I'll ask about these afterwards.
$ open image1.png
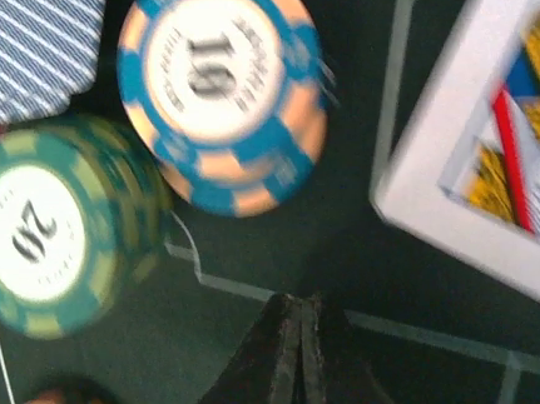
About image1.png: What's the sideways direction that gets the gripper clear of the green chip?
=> Right
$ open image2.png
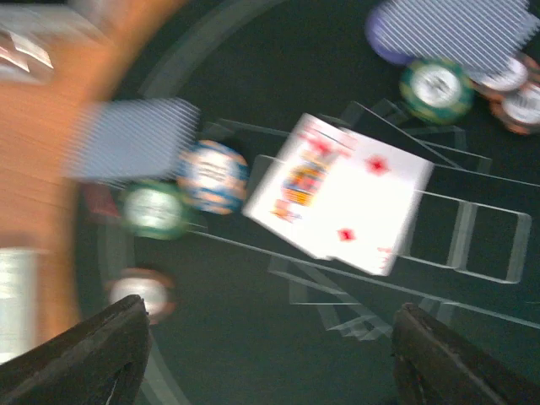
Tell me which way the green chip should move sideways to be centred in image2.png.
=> Left
